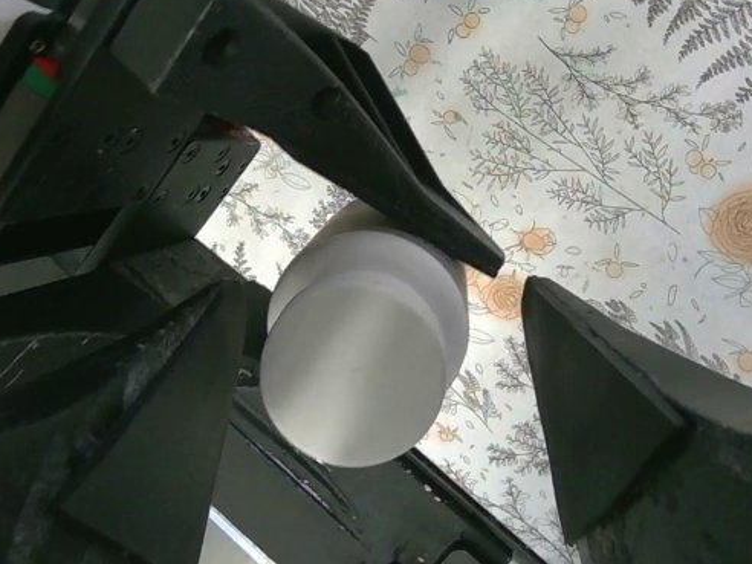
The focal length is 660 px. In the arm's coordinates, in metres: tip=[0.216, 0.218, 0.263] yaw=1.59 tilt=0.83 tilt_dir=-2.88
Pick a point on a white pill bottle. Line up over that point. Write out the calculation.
White pill bottle: pixel (367, 314)
Going straight down, the gripper lands at: (381, 287)
Error right in the image ≈ 0.001 m
Error up in the image ≈ -0.002 m
Image right, in the arm's axes = (cos(yaw), sin(yaw)) = (cos(1.59), sin(1.59)) = (-0.019, 1.000)
Image up, in the arm's axes = (-sin(yaw), cos(yaw)) = (-1.000, -0.019)
Move = error right × image right + error up × image up = 0.001 × (-0.019, 1.000) + (-0.002) × (-1.000, -0.019) = (0.002, 0.001) m
New position = tip + move = (0.216, 0.218) + (0.002, 0.001) = (0.218, 0.219) m
Distance to move = √(0.002² + 0.001²) = 0.002 m
Lined up already (within 0.02 m)? 0.002 < 0.02, so yes
